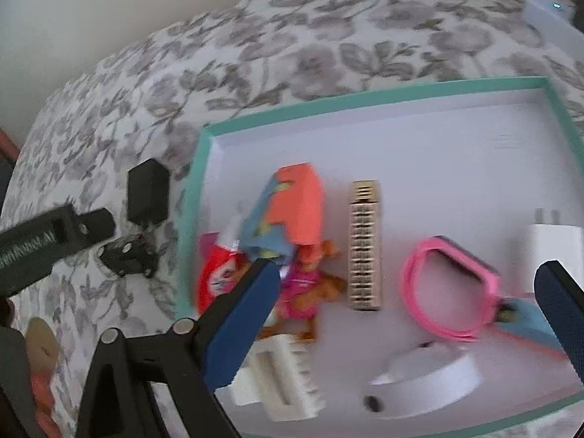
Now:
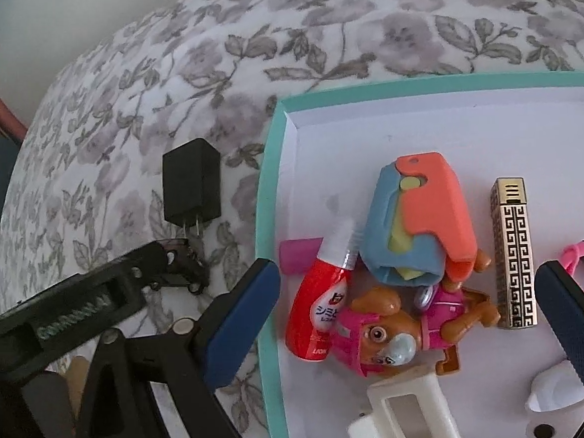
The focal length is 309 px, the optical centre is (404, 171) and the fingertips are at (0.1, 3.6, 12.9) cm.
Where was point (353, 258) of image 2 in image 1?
[238, 244]
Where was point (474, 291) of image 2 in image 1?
[331, 275]
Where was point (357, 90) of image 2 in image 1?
[262, 115]
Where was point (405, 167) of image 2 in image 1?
[281, 175]
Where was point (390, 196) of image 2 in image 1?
[266, 197]
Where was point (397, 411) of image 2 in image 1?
[263, 365]
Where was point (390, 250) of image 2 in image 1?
[255, 236]
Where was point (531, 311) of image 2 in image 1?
[371, 294]
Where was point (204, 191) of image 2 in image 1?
[154, 198]
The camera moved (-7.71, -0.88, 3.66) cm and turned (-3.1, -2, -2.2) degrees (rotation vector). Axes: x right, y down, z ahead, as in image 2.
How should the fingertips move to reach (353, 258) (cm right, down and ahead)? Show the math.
Same point in image 1: (238, 244)
Lens distortion: too large to triangulate
Depth by eye ≈ 14.3 cm
Right of the camera ≈ -2.5 cm
Down from the camera ≈ 4.2 cm
Offset = (right, down, depth) - fingertips = (-2.5, 4.2, 14.3) - (0.1, 3.6, 12.9) = (-2.6, 0.6, 1.4) cm
Between the fingers? maybe
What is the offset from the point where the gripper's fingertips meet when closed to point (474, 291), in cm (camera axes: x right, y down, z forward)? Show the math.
Same point in image 1: (331, 275)
Lens distortion: too large to triangulate
Depth by eye ≈ 14.7 cm
Right of the camera ≈ 3.6 cm
Down from the camera ≈ 6.2 cm
Offset = (right, down, depth) - fingertips = (3.6, 6.2, 14.7) - (0.1, 3.6, 12.9) = (3.5, 2.6, 1.8) cm
Between the fingers? no
